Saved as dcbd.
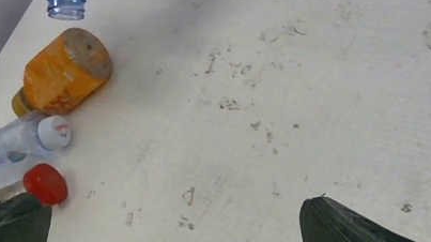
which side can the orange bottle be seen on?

left

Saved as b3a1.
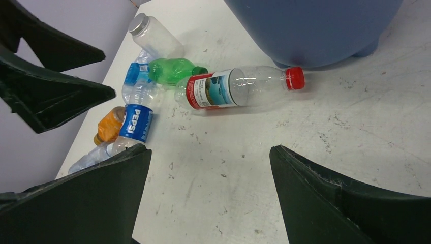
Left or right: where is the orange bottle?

left

